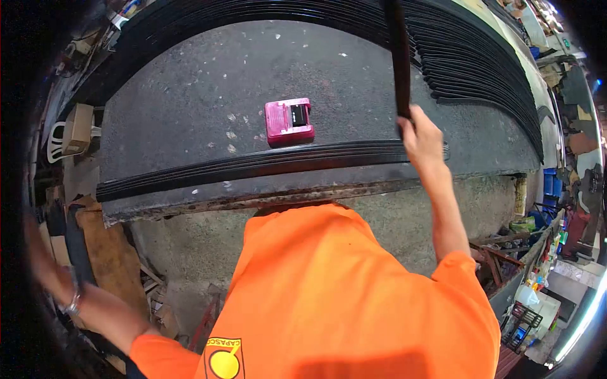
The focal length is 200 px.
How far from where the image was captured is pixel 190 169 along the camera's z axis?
1.364 ft

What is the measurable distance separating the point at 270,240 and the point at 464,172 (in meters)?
0.659

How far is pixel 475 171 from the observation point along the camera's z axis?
0.563 metres

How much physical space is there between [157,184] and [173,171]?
0.223ft

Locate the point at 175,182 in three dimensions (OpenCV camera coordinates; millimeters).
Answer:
(-382, -33, 404)

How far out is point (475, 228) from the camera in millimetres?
1628

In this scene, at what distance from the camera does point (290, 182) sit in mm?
463

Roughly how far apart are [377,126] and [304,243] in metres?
0.361

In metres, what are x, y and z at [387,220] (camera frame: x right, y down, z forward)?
(0.505, 0.193, 1.430)

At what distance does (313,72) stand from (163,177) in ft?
1.635

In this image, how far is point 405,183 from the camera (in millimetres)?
538

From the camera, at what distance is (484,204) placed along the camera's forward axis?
1.591 meters

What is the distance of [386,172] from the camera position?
504 mm

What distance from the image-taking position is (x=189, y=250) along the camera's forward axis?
120.6cm

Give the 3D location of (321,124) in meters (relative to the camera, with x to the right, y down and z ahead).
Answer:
(-0.001, -0.178, 0.466)

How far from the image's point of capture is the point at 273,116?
41.6 centimetres
